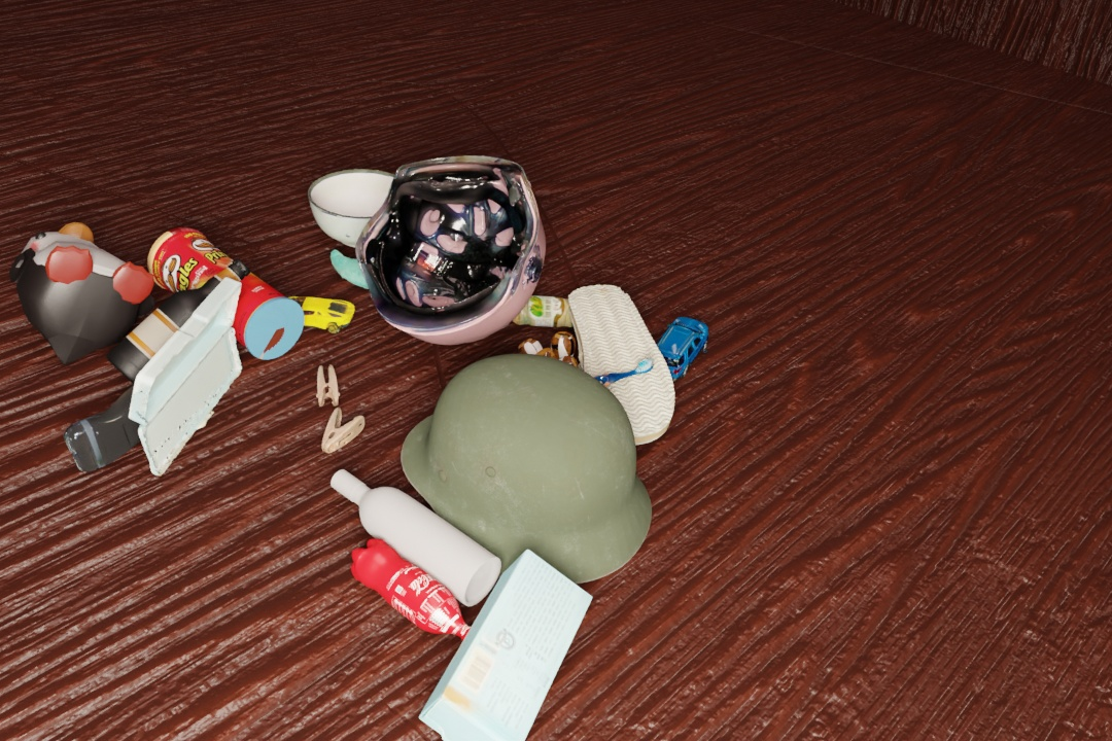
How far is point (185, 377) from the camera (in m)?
0.98
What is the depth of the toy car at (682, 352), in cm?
119.8
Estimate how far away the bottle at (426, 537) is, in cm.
90.7
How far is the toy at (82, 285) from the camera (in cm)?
114.7
